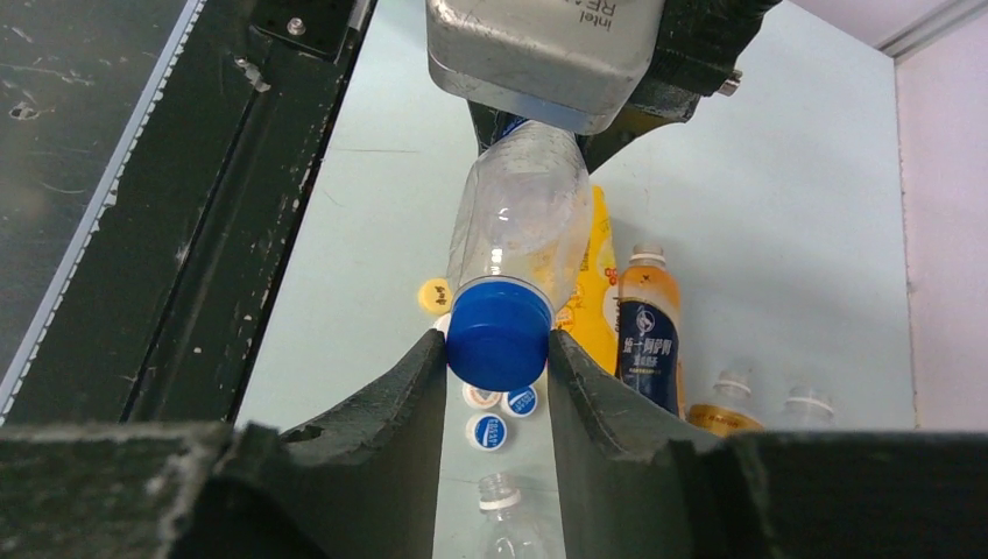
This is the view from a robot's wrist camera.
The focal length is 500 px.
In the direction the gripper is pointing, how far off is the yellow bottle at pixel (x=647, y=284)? 7.4 in
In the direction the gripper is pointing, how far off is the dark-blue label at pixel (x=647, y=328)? 5.9 in
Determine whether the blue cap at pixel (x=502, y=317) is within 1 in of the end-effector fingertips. yes
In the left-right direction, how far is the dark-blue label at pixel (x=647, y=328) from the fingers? right 4.9 in
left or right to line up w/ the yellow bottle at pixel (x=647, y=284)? right
